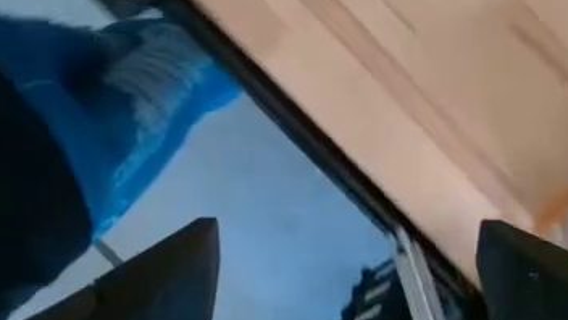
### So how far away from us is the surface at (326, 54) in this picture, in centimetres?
42.5 centimetres

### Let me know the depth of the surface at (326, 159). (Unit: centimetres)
46.8 centimetres

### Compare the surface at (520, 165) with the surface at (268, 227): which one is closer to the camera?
the surface at (520, 165)

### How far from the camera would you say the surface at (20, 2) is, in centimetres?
172.1 centimetres

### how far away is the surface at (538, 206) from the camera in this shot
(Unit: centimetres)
40.5 centimetres

